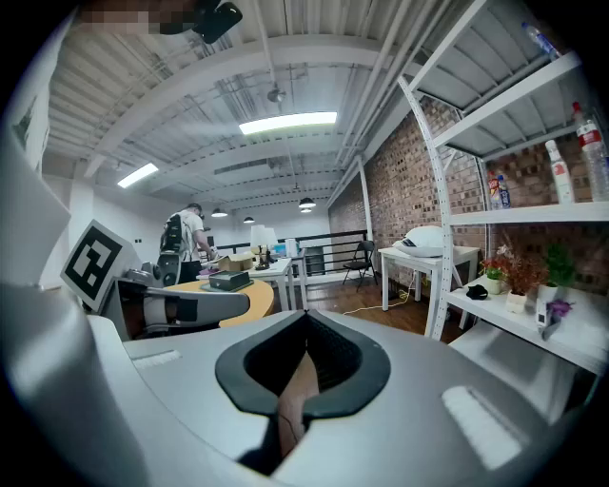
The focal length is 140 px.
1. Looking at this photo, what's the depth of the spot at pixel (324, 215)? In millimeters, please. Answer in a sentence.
Looking through the camera, the spot at pixel (324, 215) is about 5277 mm away.
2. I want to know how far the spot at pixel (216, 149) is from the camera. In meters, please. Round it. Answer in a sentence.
From the lens, the spot at pixel (216, 149) is about 2.43 m away.
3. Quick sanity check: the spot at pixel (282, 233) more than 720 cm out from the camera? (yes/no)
No.
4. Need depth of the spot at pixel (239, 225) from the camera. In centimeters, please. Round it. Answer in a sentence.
Seen from the camera, the spot at pixel (239, 225) lies at a depth of 508 cm.
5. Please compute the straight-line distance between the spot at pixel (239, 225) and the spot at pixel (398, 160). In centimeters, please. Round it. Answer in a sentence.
Taking depth into account, the spot at pixel (239, 225) and the spot at pixel (398, 160) are 515 cm apart.
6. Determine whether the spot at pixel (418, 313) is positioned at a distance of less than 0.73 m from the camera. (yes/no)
No.
